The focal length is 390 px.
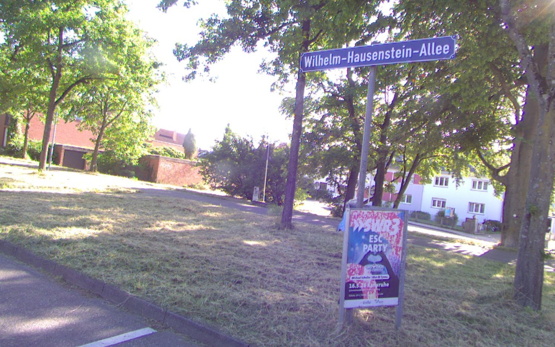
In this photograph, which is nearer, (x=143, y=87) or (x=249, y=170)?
(x=143, y=87)

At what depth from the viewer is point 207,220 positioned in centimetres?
1033

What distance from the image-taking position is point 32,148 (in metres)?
36.8

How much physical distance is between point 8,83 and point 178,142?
203 feet

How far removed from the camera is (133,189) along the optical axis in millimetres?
19851

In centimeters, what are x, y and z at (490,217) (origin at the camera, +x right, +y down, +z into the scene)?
(2433, 490, 4561)

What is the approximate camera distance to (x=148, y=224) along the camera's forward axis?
8.26 meters

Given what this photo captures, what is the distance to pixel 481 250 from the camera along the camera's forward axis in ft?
42.5

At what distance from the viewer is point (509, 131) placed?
17524 millimetres

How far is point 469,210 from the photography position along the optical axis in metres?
47.5

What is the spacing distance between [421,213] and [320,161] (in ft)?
89.9

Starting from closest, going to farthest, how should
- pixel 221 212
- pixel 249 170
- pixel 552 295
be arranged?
pixel 552 295 → pixel 221 212 → pixel 249 170

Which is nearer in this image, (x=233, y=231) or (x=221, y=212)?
(x=233, y=231)

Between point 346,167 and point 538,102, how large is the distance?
16.7 meters

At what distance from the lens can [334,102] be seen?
24432mm

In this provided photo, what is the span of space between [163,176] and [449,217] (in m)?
27.3

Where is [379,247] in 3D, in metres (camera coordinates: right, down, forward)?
(0.95, 0.67, 3.71)

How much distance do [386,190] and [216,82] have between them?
17.3 meters

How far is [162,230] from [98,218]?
5.15 feet

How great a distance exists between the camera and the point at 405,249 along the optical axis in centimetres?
379

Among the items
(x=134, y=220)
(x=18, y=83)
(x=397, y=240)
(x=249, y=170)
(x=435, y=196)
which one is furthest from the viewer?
(x=435, y=196)

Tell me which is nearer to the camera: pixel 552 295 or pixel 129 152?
pixel 552 295

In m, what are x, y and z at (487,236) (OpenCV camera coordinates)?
(19.43, 5.58, 36.92)
